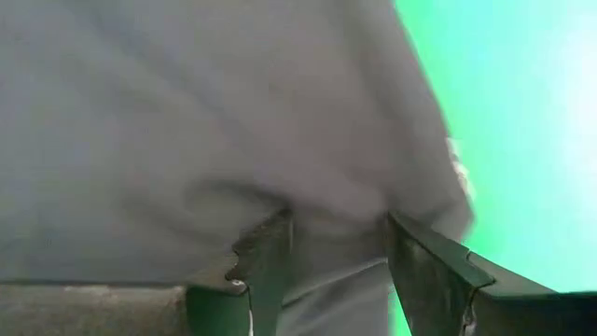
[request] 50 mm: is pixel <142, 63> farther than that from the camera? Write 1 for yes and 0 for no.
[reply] 1
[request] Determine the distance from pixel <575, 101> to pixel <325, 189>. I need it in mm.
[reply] 114 mm.
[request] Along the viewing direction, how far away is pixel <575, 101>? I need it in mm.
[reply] 126 mm.
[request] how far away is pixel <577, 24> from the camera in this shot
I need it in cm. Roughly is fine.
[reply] 13 cm.
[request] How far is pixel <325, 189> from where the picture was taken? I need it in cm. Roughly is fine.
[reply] 11 cm.
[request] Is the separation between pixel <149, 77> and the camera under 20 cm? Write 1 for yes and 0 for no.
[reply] 1
